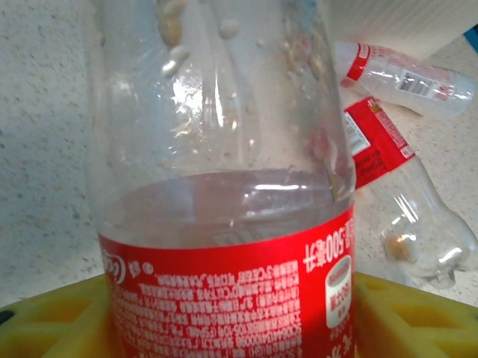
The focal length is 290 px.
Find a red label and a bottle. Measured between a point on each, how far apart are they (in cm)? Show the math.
Red label: at (381, 149), depth ≈ 23.7 cm
Bottle: at (437, 92), depth ≈ 32.5 cm
Difference in the image plane ≈ 13.0 cm
Depth difference = 32.5 - 23.7 = 8.8 cm
Total distance = √(difference in the image plane² + depth difference²) = √(13.0² + 8.8²) = 15.7 cm
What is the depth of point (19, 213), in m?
0.20
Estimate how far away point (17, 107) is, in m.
0.22
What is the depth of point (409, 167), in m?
0.24
